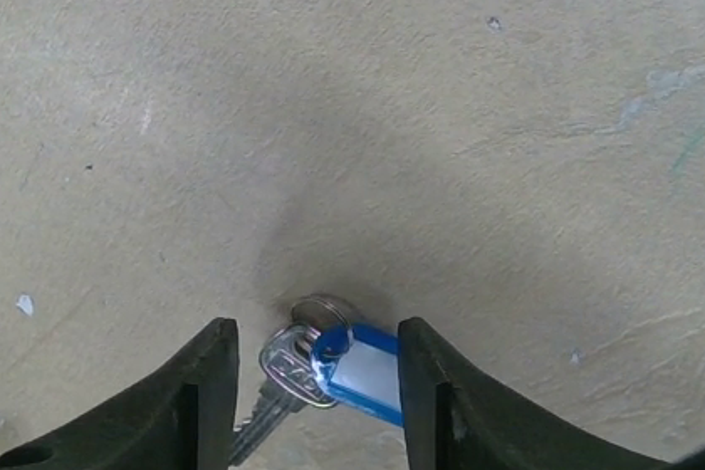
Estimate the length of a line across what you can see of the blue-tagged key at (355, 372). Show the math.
Actual size ≈ 2.1 cm
Edge pixels: (352, 324), (358, 408)
Size in pixels = √((358 - 352)² + (408 - 324)²) = 84 px
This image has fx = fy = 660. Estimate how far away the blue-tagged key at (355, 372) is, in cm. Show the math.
Distance from the camera = focal length × actual size / size in pixels = 660 × 2.1 / 84 = 16.5 cm
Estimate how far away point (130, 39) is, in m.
0.149
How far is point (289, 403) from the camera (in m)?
0.174
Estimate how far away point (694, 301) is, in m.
0.148
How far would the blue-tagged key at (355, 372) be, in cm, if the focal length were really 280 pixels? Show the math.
Distance from the camera = focal length × actual size / size in pixels = 280 × 2.1 / 84 = 7.0 cm
